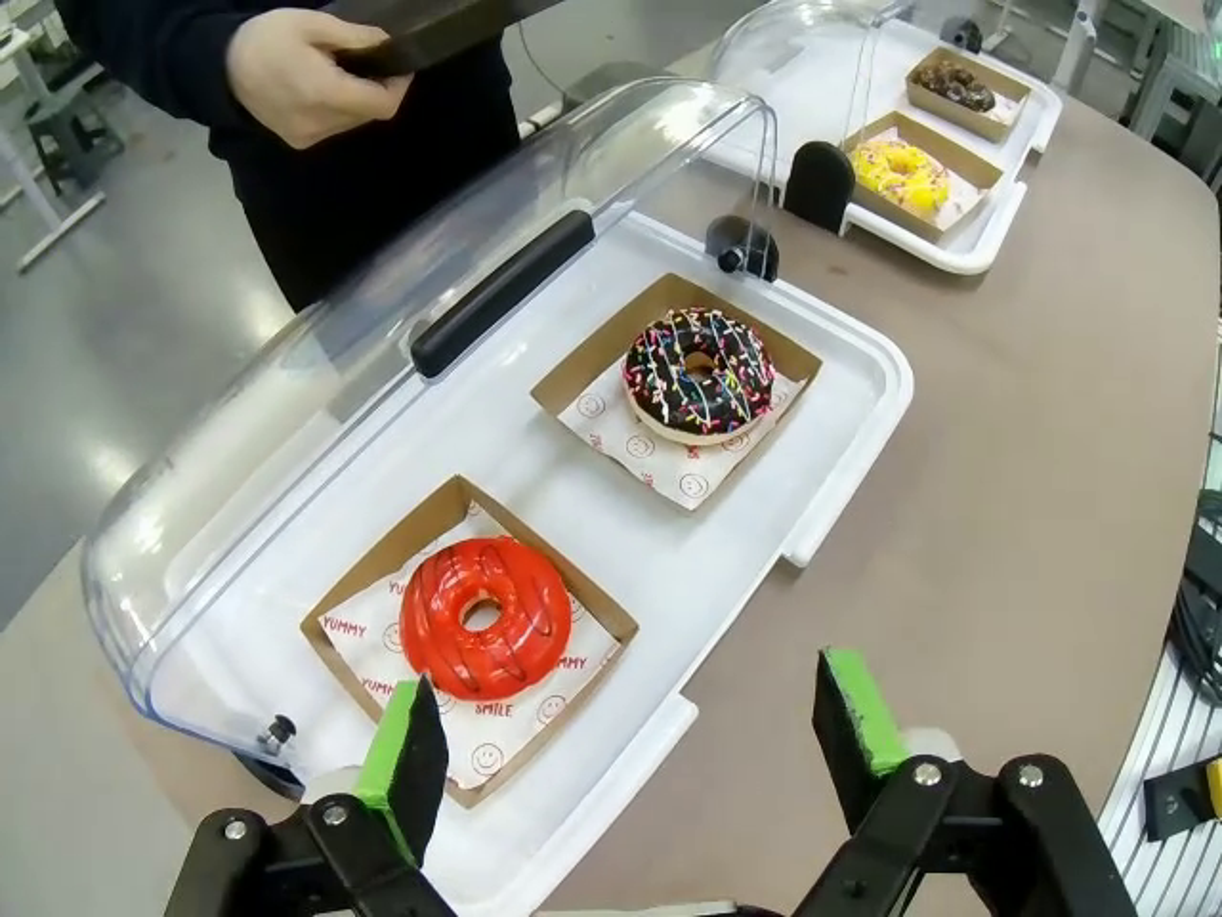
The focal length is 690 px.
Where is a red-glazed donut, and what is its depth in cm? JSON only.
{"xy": [493, 663], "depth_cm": 33.9}
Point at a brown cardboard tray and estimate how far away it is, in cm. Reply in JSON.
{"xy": [443, 507], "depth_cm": 39.9}
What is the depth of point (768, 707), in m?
0.36
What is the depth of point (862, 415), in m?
0.44
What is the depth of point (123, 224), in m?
2.14
